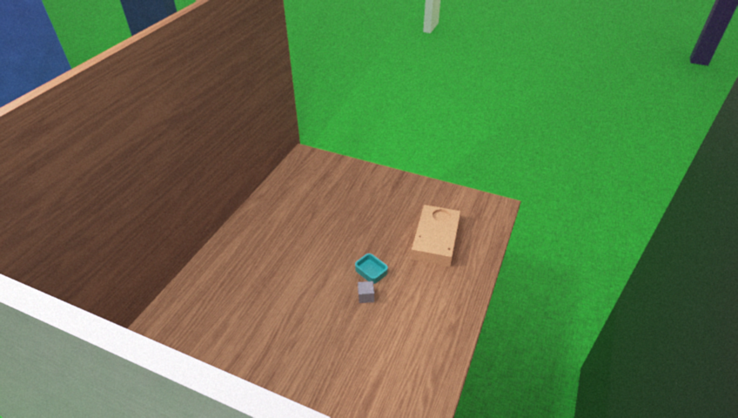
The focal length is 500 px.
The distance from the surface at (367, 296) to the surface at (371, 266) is 10.6cm.
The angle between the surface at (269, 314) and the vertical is 90 deg.
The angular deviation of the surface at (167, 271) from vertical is 0 deg.
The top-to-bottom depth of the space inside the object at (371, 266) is 1.7cm.
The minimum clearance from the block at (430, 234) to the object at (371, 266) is 7.1cm.
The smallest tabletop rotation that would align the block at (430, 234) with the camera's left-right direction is 75 deg.
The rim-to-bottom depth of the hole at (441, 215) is 0.9cm.
